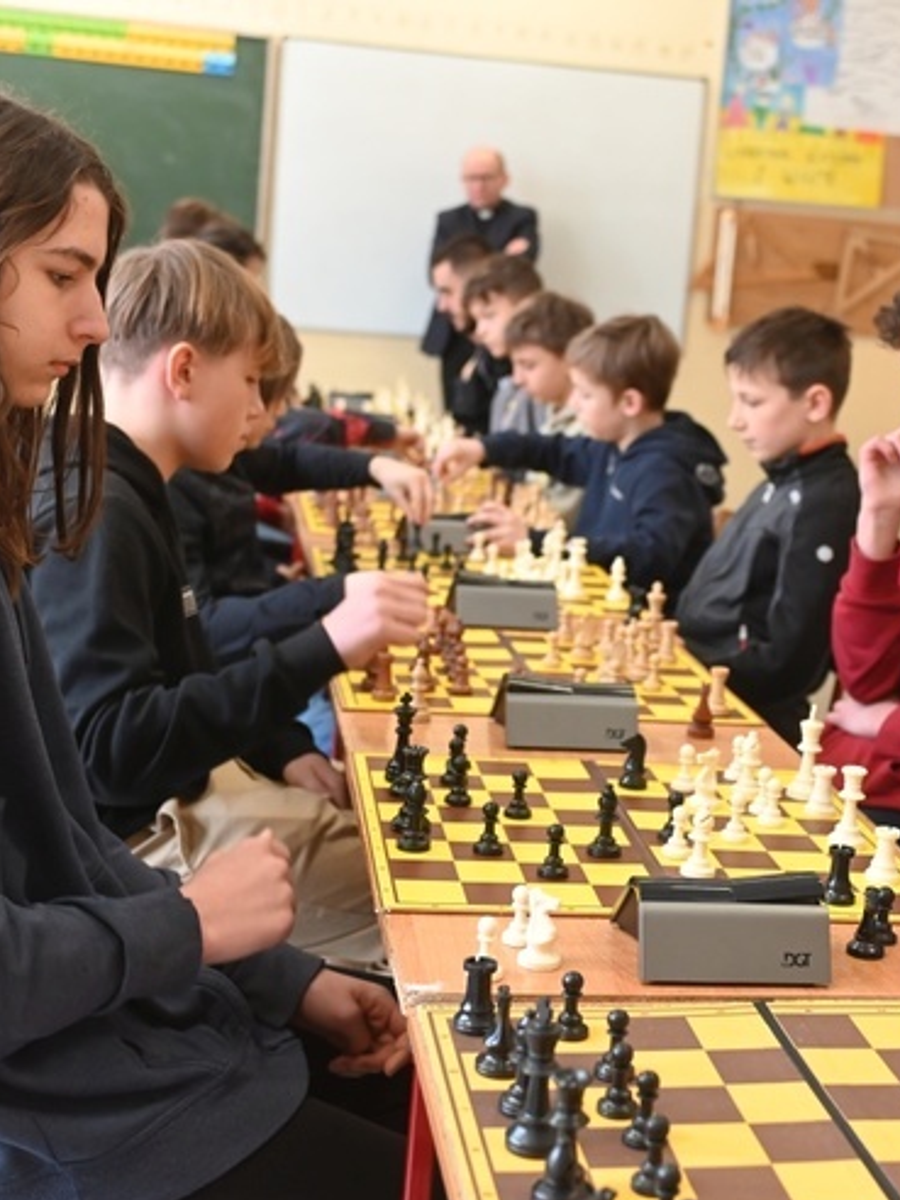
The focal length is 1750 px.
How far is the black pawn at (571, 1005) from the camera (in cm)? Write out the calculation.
Endpoints: (567, 970), (574, 1042)
True size ≈ 6.7 cm
Apparent size = √((574 - 567)² + (1042 - 970)²) = 72 px
Distance from the camera = focal length × true size / apparent size = 1750 × 6.7 / 72 = 162.8 cm
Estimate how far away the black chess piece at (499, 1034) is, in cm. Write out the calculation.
Endpoints: (498, 985), (497, 1079)
True size ≈ 8.4 cm
Apparent size = √((498 - 497)² + (1079 - 985)²) = 94 px
Distance from the camera = focal length × true size / apparent size = 1750 × 8.4 / 94 = 156.4 cm
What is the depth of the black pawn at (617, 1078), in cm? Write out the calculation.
Endpoints: (622, 1041), (621, 1119)
True size ≈ 6.6 cm
Apparent size = √((622 - 621)² + (1119 - 1041)²) = 78 px
Distance from the camera = focal length × true size / apparent size = 1750 × 6.6 / 78 = 148.1 cm
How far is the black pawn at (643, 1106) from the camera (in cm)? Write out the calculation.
Endpoints: (650, 1070), (633, 1149)
True size ≈ 6.7 cm
Apparent size = √((650 - 633)² + (1149 - 1070)²) = 81 px
Distance from the camera = focal length × true size / apparent size = 1750 × 6.7 / 81 = 144.8 cm
